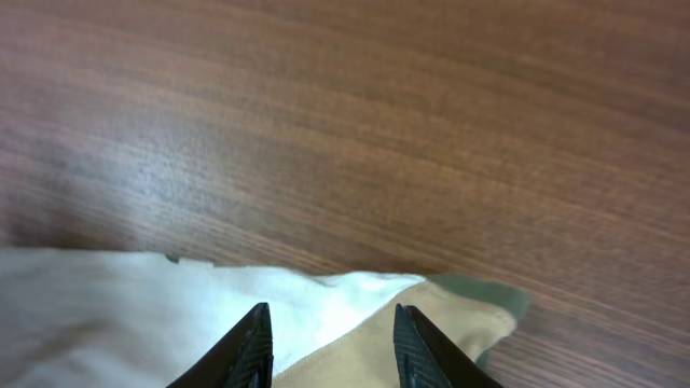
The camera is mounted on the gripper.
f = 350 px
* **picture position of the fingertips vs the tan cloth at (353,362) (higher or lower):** Higher
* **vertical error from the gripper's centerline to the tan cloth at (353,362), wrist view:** Down 0.07 metres
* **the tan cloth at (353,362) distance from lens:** 0.16 metres
